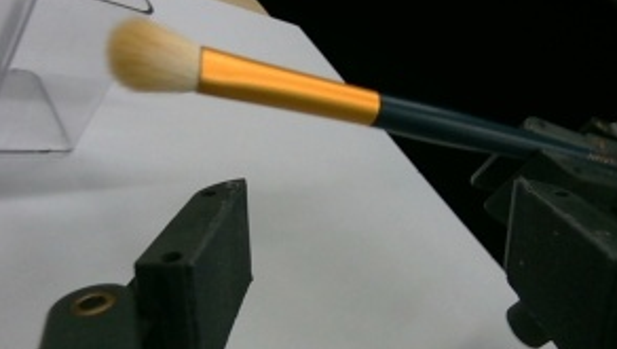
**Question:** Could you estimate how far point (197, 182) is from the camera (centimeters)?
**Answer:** Roughly 27.6 centimetres

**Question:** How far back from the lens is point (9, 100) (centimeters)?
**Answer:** Roughly 19.0 centimetres

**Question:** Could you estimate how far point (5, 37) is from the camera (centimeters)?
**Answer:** Roughly 16.7 centimetres

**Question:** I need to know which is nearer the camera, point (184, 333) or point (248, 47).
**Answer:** Point (184, 333)

